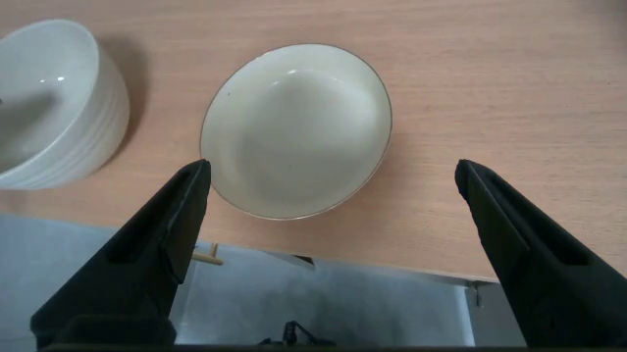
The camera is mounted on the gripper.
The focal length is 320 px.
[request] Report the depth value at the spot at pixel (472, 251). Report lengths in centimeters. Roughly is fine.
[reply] 19 centimeters
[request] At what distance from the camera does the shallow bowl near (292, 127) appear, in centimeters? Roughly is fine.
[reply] 25 centimeters
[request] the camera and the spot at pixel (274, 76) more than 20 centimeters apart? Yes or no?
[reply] yes
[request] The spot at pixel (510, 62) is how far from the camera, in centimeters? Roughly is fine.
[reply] 23 centimeters
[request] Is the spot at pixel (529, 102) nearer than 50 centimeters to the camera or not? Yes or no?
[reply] yes
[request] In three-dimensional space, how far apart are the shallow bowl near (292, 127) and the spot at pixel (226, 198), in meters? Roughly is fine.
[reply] 0.07 meters
